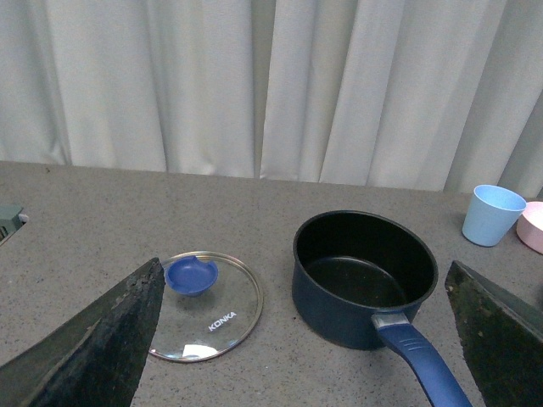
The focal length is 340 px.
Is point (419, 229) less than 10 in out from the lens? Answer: no
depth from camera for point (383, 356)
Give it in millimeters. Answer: 383 mm
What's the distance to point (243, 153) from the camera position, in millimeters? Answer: 682 mm
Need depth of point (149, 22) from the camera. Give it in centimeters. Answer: 57.1 cm
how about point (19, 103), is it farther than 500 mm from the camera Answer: yes
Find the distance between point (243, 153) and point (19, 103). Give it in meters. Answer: 0.440 m
